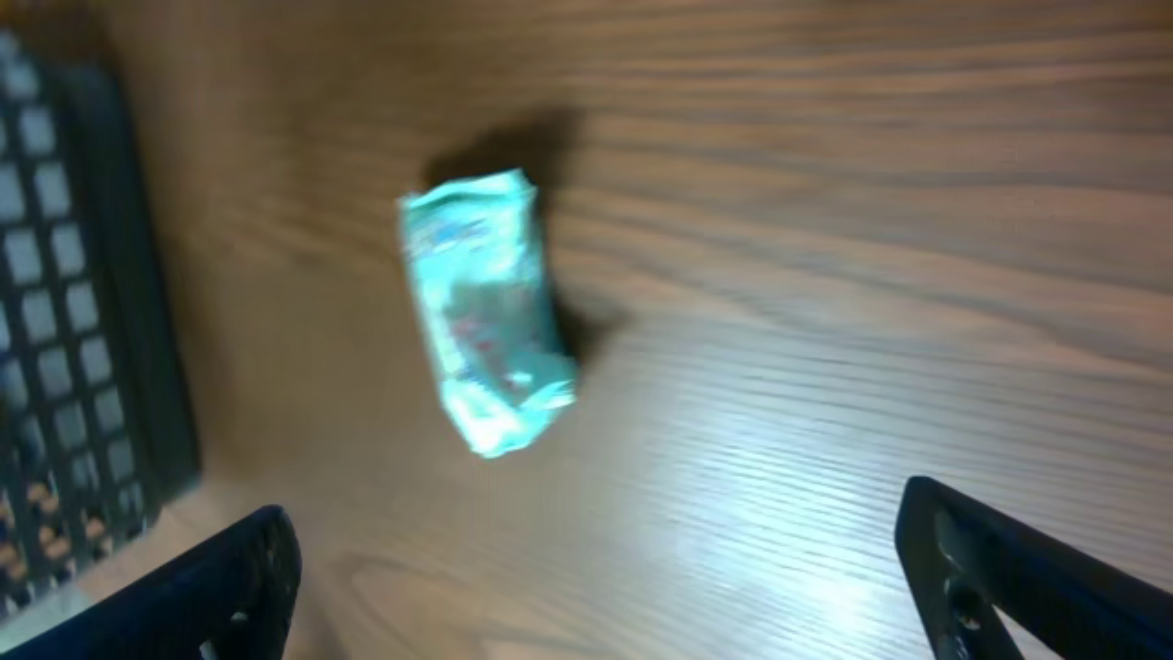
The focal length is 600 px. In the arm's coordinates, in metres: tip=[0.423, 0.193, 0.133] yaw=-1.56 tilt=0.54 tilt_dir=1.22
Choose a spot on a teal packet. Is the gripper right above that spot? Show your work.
Teal packet: pixel (503, 367)
Where the gripper would land: (775, 343)
Error right in the picture ~ -0.095 m
Error up in the picture ~ -0.014 m
Picture right, in the arm's axes = (cos(yaw), sin(yaw)) = (cos(-1.56), sin(-1.56)) = (0.011, -1.000)
Picture up, in the arm's axes = (-sin(yaw), cos(yaw)) = (1.000, 0.011)
Move = error right * picture right + error up * picture up = -0.095 * (0.011, -1.000) + (-0.014) * (1.000, 0.011) = (-0.015, 0.095) m
Goal = tip + move = (0.423, 0.193) + (-0.015, 0.095) = (0.408, 0.288) m
Length of the move = sqrt((-0.015)**2 + 0.095**2) = 0.096 m
Lined up (within 0.02 m)? 0.096 >= 0.02, so no
